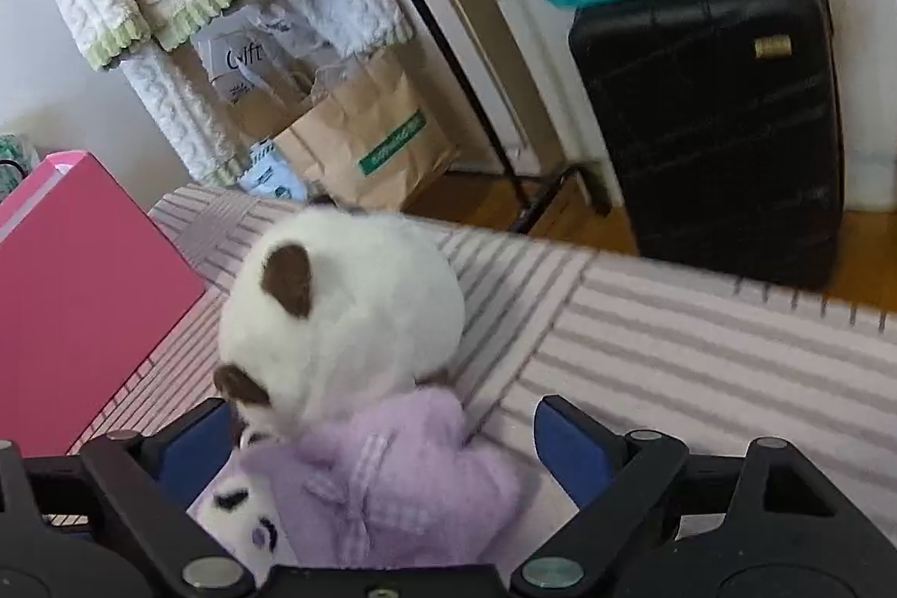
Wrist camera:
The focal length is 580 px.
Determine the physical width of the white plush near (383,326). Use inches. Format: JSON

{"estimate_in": 2.9}

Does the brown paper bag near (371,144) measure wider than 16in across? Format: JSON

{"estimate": false}

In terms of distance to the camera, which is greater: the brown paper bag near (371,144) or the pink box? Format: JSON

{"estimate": "brown paper bag"}

